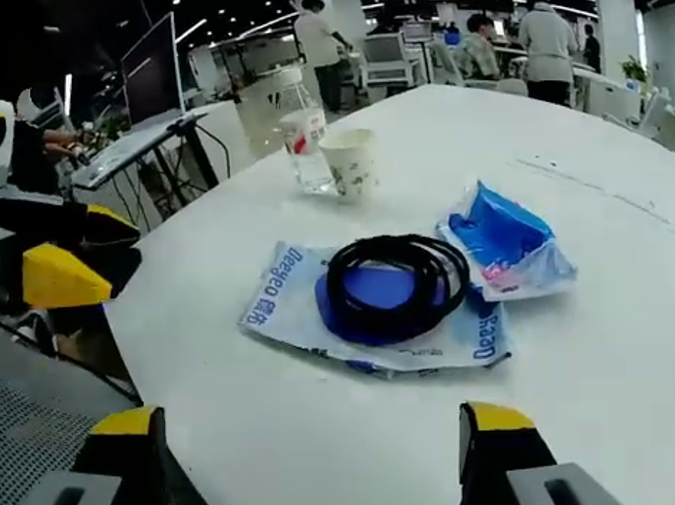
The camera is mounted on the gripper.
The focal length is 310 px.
The width of the paper cup is 5 centimeters.
From the viewpoint of this photo, the smaller blue pouch is 23 centimeters away.
In this image, the depth of the blue packet is roughly 26 centimeters.
